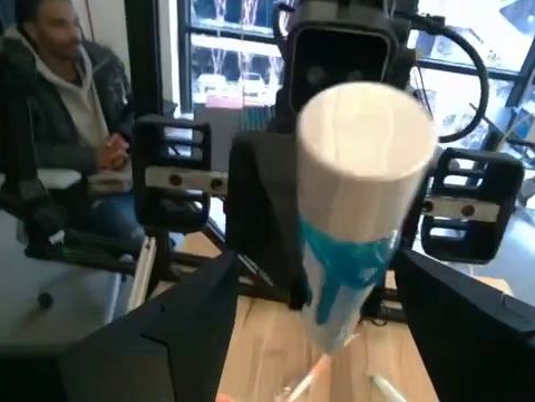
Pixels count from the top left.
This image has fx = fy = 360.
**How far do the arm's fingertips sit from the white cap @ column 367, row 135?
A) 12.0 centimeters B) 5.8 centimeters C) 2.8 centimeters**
B

